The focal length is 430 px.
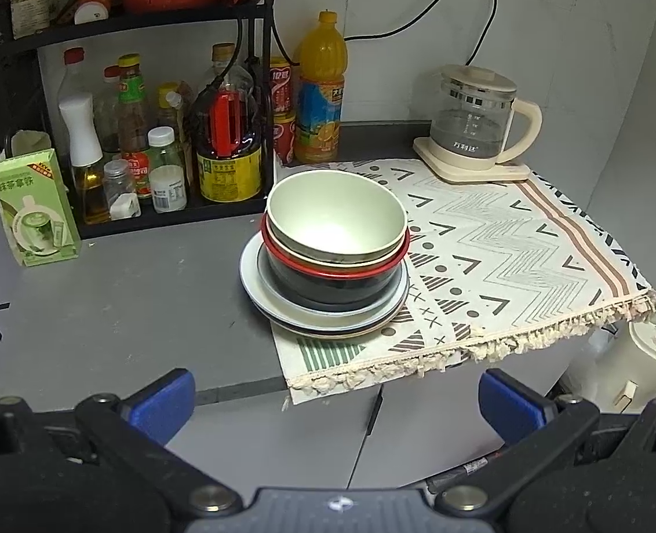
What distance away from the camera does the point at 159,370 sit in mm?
448

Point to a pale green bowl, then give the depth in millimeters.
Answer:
(336,216), 519 millimeters

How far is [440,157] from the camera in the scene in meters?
0.796

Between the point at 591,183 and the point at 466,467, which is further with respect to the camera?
the point at 591,183

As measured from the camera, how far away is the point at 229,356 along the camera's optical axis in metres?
0.472

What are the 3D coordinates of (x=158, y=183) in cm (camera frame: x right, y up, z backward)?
(-25.4, 12.3, -60.8)

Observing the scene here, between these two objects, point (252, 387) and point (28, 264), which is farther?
point (28, 264)

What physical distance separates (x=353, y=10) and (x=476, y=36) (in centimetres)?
28.5

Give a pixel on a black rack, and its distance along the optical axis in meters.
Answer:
(132, 21), 0.449 meters

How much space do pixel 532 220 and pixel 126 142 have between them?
0.691 meters

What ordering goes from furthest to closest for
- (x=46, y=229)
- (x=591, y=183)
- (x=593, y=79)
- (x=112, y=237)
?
(x=591, y=183) > (x=593, y=79) > (x=112, y=237) > (x=46, y=229)

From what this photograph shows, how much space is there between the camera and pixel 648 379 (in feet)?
2.814

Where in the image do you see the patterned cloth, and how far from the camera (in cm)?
(511, 254), 64.2 cm

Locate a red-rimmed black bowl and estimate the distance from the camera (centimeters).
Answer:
[336, 280], 43.0 centimeters

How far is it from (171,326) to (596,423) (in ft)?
1.594

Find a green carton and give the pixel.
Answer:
(33, 207)

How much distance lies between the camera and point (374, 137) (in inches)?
33.57

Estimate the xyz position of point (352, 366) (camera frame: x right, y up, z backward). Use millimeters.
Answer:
(26, -110, -472)

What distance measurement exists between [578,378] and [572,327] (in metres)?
0.511

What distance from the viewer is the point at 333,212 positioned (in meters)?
0.519

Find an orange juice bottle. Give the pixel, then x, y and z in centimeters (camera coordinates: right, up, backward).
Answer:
[321, 91], at (-1.2, 29.6, -69.4)

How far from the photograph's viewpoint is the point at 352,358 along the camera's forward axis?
476 millimetres

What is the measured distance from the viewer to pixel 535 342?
0.544 metres
